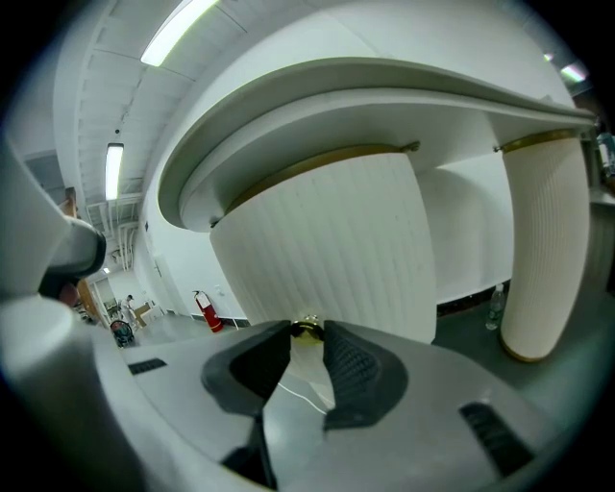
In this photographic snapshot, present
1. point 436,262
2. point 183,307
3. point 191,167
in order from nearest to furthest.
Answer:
point 191,167, point 436,262, point 183,307

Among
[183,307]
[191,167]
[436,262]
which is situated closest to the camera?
[191,167]

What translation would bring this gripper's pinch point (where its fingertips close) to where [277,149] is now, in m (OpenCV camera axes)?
(-0.016, -0.126, -0.012)

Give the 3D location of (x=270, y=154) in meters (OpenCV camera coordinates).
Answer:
(-0.029, -0.071, 0.098)

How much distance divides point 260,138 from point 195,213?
13.0 cm

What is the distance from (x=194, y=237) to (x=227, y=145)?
1.428 m

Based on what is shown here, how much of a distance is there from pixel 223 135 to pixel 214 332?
1830mm

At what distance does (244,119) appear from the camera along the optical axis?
6.5 centimetres

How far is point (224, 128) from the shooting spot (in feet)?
0.219

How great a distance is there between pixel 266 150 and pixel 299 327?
0.135m

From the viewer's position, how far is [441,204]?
1.522ft

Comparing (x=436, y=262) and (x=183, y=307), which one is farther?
(x=183, y=307)

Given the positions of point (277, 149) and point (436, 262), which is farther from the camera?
point (436, 262)

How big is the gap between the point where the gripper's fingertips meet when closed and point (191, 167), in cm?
14.3

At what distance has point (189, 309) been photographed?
1706mm

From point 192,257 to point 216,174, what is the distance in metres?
1.562

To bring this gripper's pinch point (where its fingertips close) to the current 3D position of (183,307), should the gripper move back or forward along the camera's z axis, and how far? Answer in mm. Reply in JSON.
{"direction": "forward", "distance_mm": 1729}

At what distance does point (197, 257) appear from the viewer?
1.181m

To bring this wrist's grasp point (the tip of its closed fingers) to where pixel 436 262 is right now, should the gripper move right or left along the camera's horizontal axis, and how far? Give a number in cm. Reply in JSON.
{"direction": "right", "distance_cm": 58.6}

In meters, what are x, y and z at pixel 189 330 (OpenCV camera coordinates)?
(-1.618, 1.125, 1.499)

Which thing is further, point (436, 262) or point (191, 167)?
point (436, 262)

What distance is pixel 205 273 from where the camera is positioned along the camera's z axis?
3.948ft

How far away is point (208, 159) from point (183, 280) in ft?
6.924

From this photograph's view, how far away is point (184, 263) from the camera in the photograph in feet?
4.377

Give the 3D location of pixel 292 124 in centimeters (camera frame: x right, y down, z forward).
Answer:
(-1.0, -7.6, 7.3)

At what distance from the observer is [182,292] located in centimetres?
163.0

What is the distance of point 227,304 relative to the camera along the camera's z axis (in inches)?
47.37
